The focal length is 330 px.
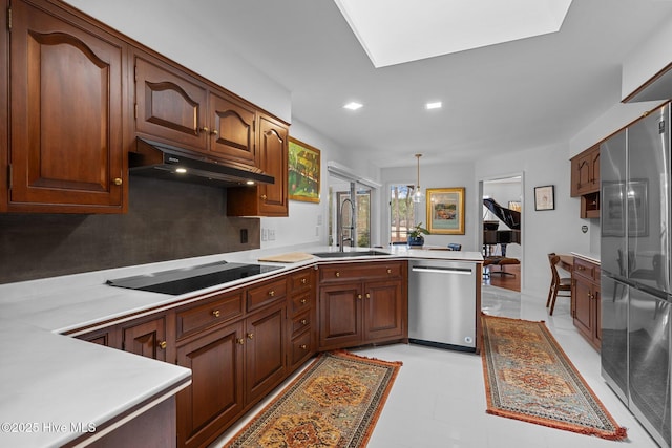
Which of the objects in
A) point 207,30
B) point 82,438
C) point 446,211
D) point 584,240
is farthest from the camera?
point 446,211

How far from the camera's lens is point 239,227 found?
2703 mm

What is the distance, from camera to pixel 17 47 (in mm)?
1143

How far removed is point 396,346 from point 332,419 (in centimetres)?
129

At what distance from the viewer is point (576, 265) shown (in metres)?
3.52

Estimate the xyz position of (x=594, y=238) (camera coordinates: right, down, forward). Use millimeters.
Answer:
(3333, 189, 4246)

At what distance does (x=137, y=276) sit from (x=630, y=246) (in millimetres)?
2825

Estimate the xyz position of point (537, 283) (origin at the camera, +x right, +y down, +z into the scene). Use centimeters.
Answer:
(312, 93, 511)

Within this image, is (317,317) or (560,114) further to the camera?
(560,114)

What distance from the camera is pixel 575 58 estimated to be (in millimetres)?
2338

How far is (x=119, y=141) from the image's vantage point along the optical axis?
150cm

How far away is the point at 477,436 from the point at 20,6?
2766mm

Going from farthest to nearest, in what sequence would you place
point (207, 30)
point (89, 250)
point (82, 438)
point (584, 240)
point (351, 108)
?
point (584, 240) > point (351, 108) > point (207, 30) > point (89, 250) > point (82, 438)

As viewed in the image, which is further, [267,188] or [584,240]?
[584,240]

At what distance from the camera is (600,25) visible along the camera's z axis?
1957mm

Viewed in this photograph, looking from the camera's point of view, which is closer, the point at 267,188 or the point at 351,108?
the point at 267,188

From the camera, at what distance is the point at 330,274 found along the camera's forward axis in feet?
9.39

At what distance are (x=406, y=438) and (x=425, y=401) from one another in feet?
1.35

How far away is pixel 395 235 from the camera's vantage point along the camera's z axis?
7090 mm

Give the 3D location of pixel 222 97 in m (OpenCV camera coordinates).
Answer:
(-0.73, -0.82, 2.12)

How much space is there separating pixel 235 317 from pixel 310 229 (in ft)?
7.09

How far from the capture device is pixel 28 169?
3.89ft

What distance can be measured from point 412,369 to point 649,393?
1387 mm
